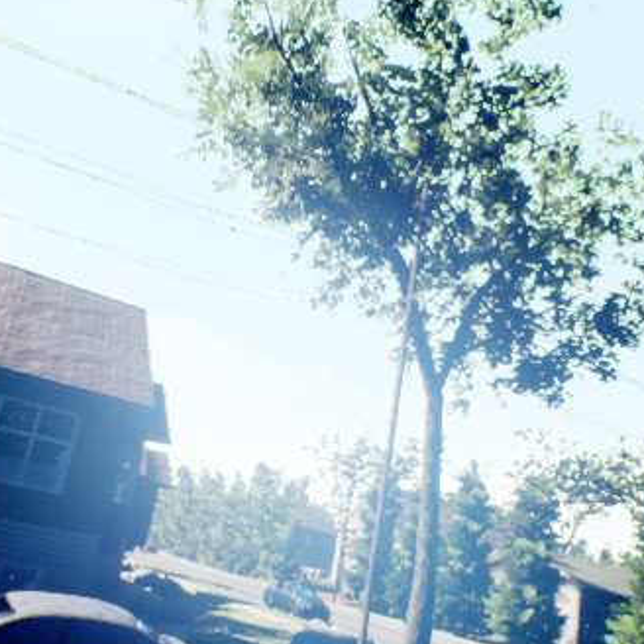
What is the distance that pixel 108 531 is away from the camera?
17838mm

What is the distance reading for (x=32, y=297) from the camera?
62.6ft

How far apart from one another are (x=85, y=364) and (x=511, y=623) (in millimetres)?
31300

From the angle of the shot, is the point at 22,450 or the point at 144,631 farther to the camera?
the point at 22,450

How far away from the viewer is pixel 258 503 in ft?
236

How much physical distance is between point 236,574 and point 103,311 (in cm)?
5948

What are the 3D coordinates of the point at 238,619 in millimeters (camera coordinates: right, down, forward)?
(-3574, 12778, 25244)

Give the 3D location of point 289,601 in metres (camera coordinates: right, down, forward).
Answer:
(-1.71, 14.68, 31.05)

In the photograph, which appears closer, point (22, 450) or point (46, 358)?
point (46, 358)

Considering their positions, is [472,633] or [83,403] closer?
[83,403]

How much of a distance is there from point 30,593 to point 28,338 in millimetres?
9746

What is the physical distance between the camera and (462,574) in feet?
135

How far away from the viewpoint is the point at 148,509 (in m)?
35.1

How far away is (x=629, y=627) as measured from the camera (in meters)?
28.6

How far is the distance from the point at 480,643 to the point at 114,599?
22.5 m

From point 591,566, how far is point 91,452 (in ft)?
131

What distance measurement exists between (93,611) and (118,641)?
1.77 feet

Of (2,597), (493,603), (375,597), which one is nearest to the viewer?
(2,597)

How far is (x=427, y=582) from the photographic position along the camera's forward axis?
16557mm

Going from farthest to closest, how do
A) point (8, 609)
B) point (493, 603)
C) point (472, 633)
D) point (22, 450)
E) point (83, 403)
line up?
point (472, 633) → point (493, 603) → point (22, 450) → point (83, 403) → point (8, 609)

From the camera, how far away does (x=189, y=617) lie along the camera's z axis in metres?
25.4

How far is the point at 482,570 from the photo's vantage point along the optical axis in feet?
137

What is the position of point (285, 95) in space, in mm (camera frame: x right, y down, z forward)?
(-1237, -7091, 21239)
